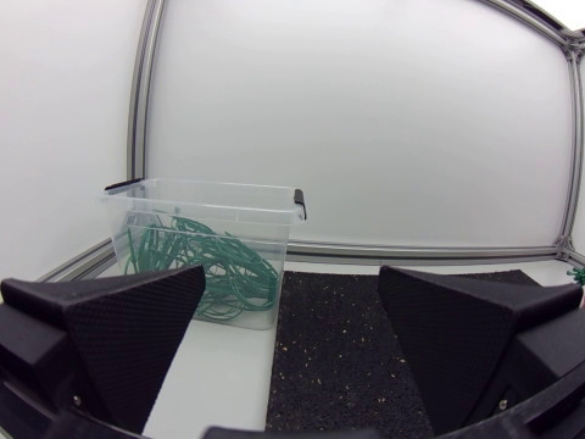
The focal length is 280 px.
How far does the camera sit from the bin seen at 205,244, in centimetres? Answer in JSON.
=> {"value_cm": 31.7}
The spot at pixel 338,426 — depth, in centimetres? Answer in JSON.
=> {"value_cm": 20.0}
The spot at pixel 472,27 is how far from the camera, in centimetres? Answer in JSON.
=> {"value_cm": 49.3}
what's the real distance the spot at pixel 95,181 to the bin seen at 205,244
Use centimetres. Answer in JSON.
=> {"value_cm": 33.7}
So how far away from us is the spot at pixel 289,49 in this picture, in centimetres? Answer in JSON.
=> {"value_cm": 53.7}
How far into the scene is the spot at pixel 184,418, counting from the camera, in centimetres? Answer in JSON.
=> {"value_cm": 19.9}
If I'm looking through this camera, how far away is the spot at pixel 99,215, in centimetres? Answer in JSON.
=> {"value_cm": 47.6}
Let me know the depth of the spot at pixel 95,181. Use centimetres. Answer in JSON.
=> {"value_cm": 45.1}
